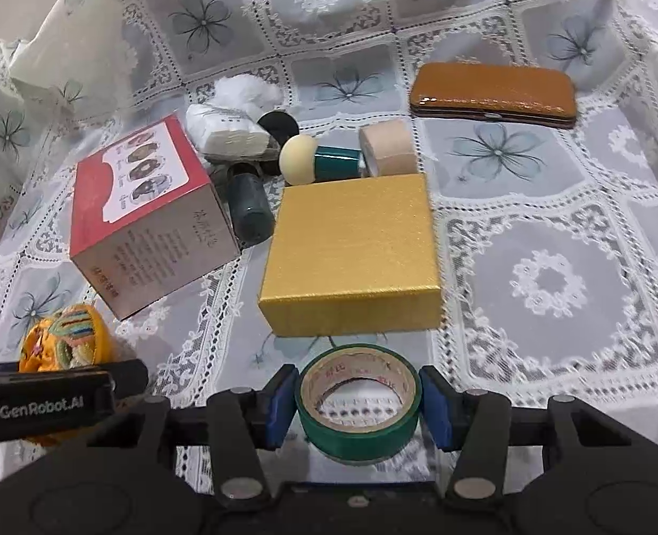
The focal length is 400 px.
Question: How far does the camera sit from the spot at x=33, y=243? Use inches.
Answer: Approx. 12.5 inches.

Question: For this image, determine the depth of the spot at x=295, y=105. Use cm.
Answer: Approx. 39.0 centimetres.

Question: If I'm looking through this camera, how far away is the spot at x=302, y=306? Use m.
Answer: Approx. 0.185 metres.

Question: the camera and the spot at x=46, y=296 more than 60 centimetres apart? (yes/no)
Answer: No.

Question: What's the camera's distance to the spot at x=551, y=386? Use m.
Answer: Approx. 0.151 metres.

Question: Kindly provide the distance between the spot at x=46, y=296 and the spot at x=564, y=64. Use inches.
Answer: Approx. 20.3 inches.

